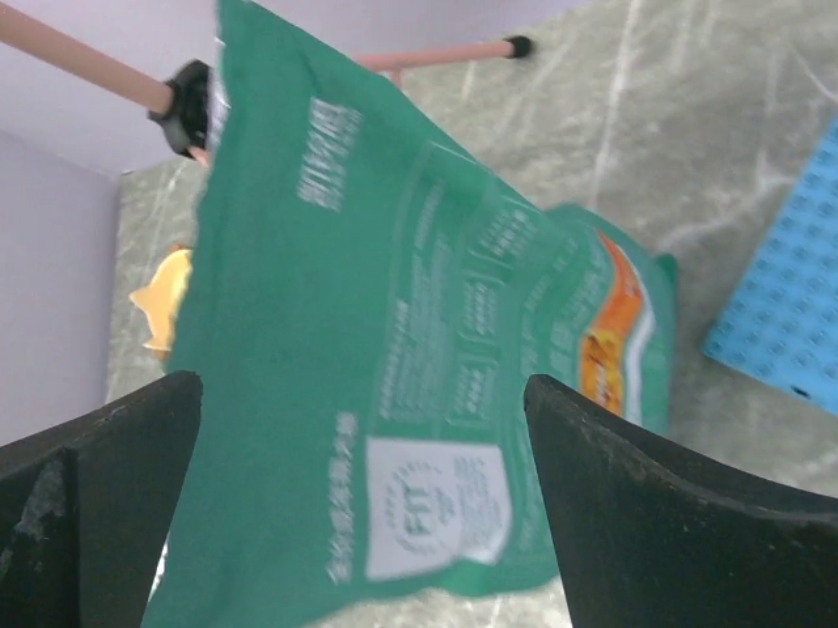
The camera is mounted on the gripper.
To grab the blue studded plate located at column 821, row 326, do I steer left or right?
right
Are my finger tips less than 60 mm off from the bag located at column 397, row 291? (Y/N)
N
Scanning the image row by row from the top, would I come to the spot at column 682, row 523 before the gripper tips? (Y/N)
N
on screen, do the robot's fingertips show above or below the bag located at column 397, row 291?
below
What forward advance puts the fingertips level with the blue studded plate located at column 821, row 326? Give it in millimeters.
around 149 mm
